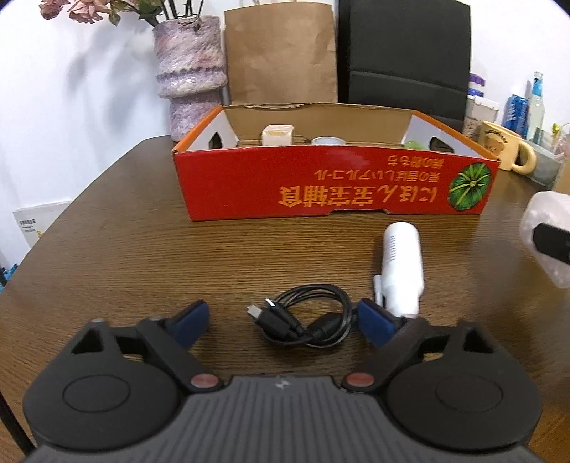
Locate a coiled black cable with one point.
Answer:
(306, 321)

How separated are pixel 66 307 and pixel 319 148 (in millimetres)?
244

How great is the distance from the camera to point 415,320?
96 mm

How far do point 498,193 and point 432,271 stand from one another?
0.827 feet

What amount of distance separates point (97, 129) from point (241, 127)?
440mm

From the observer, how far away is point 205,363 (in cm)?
13.4

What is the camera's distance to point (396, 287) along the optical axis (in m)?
0.146

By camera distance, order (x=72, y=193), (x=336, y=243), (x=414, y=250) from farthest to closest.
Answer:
(x=72, y=193)
(x=336, y=243)
(x=414, y=250)

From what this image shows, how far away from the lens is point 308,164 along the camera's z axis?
0.208 metres

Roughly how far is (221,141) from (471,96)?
1.609 ft

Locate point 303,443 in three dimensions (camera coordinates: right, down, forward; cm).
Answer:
(0.4, 4.0, 4.0)

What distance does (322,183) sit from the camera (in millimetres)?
221

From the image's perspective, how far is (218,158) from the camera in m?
0.201

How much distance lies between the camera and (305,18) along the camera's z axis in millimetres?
357

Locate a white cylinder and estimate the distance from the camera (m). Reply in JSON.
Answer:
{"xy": [403, 264], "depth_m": 0.156}

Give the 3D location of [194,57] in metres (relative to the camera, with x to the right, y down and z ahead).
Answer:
(-0.147, -0.298, 0.348)

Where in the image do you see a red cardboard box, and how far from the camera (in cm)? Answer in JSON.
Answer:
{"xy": [321, 192], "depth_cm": 22.6}

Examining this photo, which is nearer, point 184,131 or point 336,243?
point 336,243

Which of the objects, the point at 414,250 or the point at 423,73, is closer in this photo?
the point at 414,250

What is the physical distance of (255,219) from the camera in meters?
0.243
